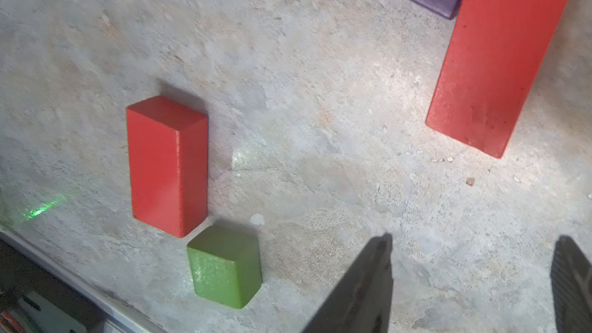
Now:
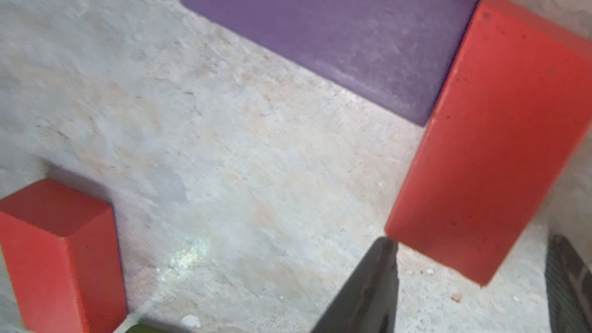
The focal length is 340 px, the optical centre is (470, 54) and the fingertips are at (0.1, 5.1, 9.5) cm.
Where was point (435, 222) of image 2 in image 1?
[459, 110]
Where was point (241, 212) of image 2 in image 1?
[308, 116]
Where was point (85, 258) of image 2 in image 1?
[188, 152]
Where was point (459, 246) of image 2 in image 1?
[478, 127]
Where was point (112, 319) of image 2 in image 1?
[196, 217]
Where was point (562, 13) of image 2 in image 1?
out of view
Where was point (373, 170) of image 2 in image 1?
[409, 73]
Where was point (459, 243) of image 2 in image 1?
[478, 124]
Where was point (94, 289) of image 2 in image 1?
[186, 188]
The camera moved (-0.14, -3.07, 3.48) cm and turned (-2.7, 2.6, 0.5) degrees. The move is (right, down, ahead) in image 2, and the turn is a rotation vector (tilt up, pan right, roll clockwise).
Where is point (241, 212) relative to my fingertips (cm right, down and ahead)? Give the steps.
Match in image 1: (308, 116)
Lens distortion: small
With the camera's turn undone = (308, 116) rotated by (2.7, -2.6, -0.5) degrees = (290, 102)
Disparity in y = 102 - 212 = -110 px
Pixels from centre = 102 - 54 = 48 px
Depth = (focal length × move down - pixels from centre × move ahead) / disparity = (340 × (-3.07) - 48 × 3.48) / (-110) = (-1043.8 - 167.04) / (-110) = -1210.84 / (-110) = 11.0 cm
Right of the camera ≈ -7.4 cm
Down from the camera ≈ 4.8 cm
Offset = (right, down, depth) - fingertips = (-7.4, 4.8, 11.0) - (0.1, 5.1, 9.5) = (-7.5, -0.3, 1.5) cm
Between the fingers? no
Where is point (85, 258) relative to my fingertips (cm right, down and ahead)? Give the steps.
Match in image 1: (188, 152)
Lens distortion: small
With the camera's turn undone = (188, 152) rotated by (2.7, -2.6, -0.5) degrees = (166, 141)
Disparity in y = 141 - 258 = -117 px
Pixels from centre = 141 - 54 = 87 px
Depth = (focal length × move down - pixels from centre × move ahead) / disparity = (340 × (-3.07) - 87 × 3.48) / (-117) = (-1043.8 - 302.76) / (-117) = -1346.56 / (-117) = 11.5 cm
Right of the camera ≈ -13.1 cm
Down from the camera ≈ 6.5 cm
Offset = (right, down, depth) - fingertips = (-13.1, 6.5, 11.5) - (0.1, 5.1, 9.5) = (-13.2, 1.4, 2.0) cm
Between the fingers? no
